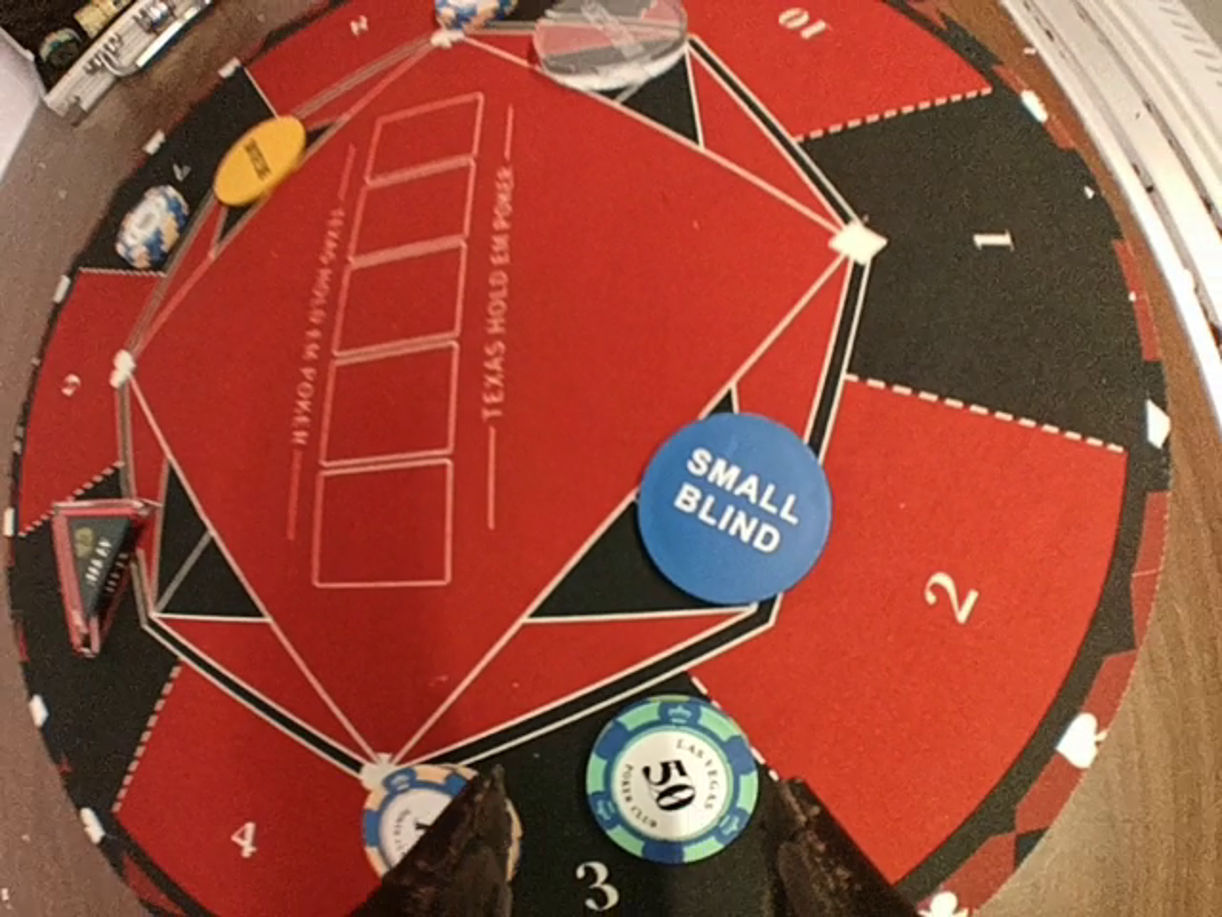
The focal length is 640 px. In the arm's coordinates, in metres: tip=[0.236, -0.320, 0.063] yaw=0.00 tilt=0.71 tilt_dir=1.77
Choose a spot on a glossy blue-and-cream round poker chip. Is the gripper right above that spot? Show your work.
Glossy blue-and-cream round poker chip: pixel (673, 774)
Spot straight below the gripper: (670, 762)
Error right in the picture ≈ 0.000 m
Error up in the picture ≈ -0.003 m
Picture right, in the arm's axes = (cos(yaw), sin(yaw)) = (cos(0.00), sin(0.00)) = (1.000, 0.000)
Picture up, in the arm's axes = (-sin(yaw), cos(yaw)) = (0.000, 1.000)
Move = error right * picture right + error up * picture up = 0.000 * (1.000, 0.000) + (-0.003) * (0.000, 1.000) = (0.000, -0.003) m
New position = tip + move = (0.236, -0.320) + (0.000, -0.003) = (0.236, -0.323) m
Length of the move = sqrt(0.000^2 + (-0.003)^2) = 0.003 m
Lined up (within 0.02 m)? 0.003 < 0.02, so yes
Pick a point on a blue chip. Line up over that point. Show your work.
Blue chip: pixel (736, 495)
Spot straight below the gripper: (670, 762)
Error right in the picture ≈ 0.015 m
Error up in the picture ≈ 0.064 m
Picture right, in the arm's axes = (cos(yaw), sin(yaw)) = (cos(0.00), sin(0.00)) = (1.000, 0.000)
Picture up, in the arm's axes = (-sin(yaw), cos(yaw)) = (0.000, 1.000)
Move = error right * picture right + error up * picture up = 0.015 * (1.000, 0.000) + 0.064 * (0.000, 1.000) = (0.015, 0.064) m
New position = tip + move = (0.236, -0.320) + (0.015, 0.064) = (0.251, -0.256) m
Length of the move = sqrt(0.015^2 + 0.064^2) = 0.066 m
Lined up already (within 0.02 m)? 0.066 >= 0.02, so no
